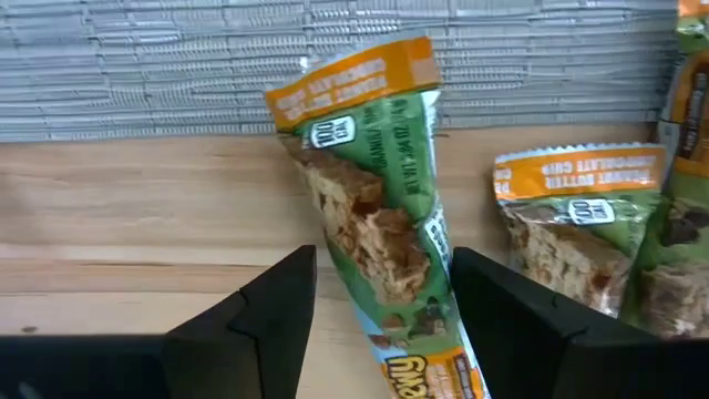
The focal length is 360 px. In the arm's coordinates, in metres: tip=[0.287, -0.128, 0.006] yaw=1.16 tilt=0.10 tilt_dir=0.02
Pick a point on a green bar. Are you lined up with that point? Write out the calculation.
Green bar: pixel (381, 249)
Where the gripper would land: (390, 265)
Offset right in the picture ≈ -0.004 m
Offset up in the picture ≈ 0.015 m
Picture right, in the arm's axes = (cos(yaw), sin(yaw)) = (cos(1.16), sin(1.16)) = (0.399, 0.917)
Picture up, in the arm's axes = (-sin(yaw), cos(yaw)) = (-0.917, 0.399)
Move = offset right · picture right + offset up · picture up = -0.004 · (0.399, 0.917) + 0.015 · (-0.917, 0.399) = (-0.015, 0.002) m
Target = tip + move = (0.287, -0.128) + (-0.015, 0.002) = (0.272, -0.126) m
Length of the move = √((-0.015)² + 0.002²) = 0.015 m
Lined up (within 0.02 m)? 0.015 < 0.02, so yes
